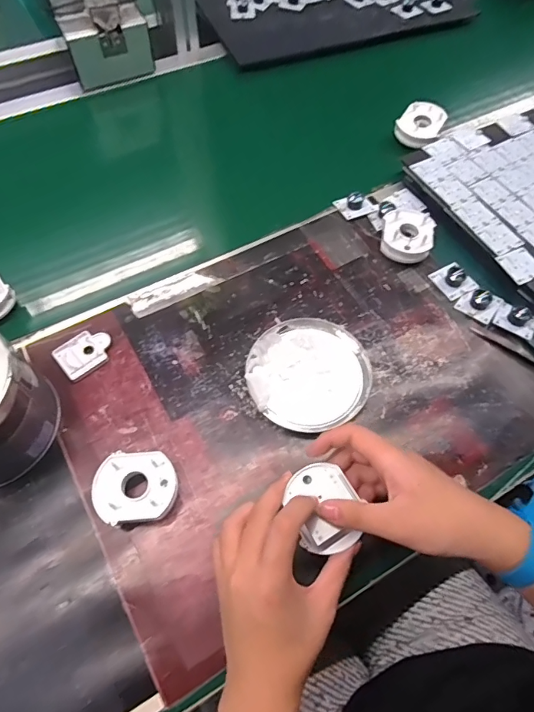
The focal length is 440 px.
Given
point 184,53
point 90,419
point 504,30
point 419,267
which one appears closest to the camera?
point 90,419

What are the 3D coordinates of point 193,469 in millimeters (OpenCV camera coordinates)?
(-71, 109, 429)

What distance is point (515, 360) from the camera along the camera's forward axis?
1.611 ft

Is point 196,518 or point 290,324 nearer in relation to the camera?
point 196,518

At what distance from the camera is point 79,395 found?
1.517 ft

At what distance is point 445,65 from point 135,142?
60.1cm

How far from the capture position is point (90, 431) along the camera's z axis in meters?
0.443

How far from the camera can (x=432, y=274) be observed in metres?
0.542

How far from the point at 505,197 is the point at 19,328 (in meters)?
0.623

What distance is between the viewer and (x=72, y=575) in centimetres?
38.3

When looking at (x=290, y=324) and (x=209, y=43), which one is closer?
(x=290, y=324)

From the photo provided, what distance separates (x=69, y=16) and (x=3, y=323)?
48.6 centimetres

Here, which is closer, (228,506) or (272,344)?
(228,506)

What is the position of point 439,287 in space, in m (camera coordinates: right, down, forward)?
(0.208, -0.082, 0.533)

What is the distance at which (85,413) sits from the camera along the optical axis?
1.485ft

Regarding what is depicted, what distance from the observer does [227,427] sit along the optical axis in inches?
17.74

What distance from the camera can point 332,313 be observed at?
0.514 metres

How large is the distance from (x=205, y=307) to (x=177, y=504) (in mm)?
219

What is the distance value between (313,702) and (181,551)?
0.252 metres

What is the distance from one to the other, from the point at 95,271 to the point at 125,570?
34.8cm

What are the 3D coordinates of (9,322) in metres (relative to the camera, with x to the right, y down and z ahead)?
(-0.297, -0.039, 0.513)

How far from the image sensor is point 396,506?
1.092ft

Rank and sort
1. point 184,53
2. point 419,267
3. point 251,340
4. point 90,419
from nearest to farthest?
point 90,419 < point 251,340 < point 419,267 < point 184,53
